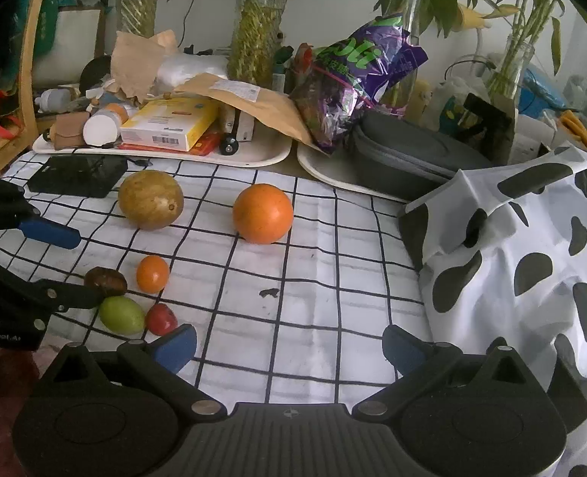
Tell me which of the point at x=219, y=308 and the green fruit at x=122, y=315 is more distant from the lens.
The point at x=219, y=308, by depth.
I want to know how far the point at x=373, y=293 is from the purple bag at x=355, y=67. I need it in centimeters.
26.9 cm
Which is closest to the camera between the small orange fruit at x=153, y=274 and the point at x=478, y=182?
Pretty sure it's the small orange fruit at x=153, y=274.
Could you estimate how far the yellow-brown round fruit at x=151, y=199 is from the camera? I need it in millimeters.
Depth: 213 mm.
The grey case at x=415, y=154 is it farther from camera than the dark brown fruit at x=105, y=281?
yes
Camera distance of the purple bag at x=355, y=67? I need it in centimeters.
About 30.1 cm.
